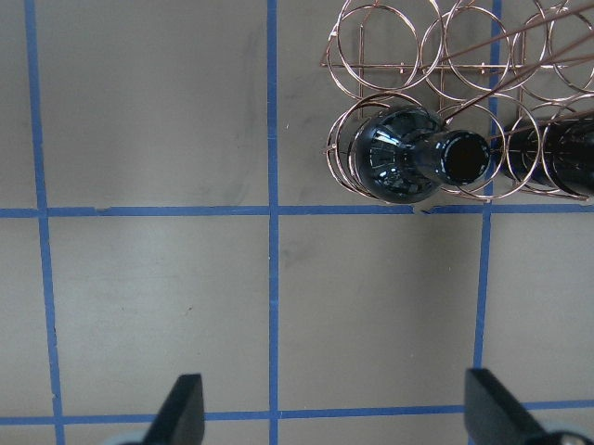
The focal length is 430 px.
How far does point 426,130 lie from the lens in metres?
0.282

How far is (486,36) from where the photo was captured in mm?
454

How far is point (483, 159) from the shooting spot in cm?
21.3

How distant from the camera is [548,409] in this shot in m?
0.513

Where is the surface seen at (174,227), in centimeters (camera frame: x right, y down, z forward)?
(-13.8, 0.8, 46.3)

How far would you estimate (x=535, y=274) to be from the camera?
490 millimetres

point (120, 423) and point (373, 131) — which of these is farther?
point (120, 423)

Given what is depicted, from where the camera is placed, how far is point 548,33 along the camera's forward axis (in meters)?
0.447

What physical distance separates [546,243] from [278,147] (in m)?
0.320

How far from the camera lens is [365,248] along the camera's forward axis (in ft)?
1.564

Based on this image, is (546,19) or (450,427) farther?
(450,427)

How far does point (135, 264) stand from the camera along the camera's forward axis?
46.7cm

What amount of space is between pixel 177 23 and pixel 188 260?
24.6 cm

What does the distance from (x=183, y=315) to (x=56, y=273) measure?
14.3 centimetres

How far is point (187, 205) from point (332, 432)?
31.2 cm

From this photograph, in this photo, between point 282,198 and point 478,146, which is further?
point 282,198

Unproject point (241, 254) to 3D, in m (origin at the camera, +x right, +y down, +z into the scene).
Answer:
(-0.067, 0.038, 0.471)

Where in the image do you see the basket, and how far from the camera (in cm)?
(390, 46), 45.0 cm
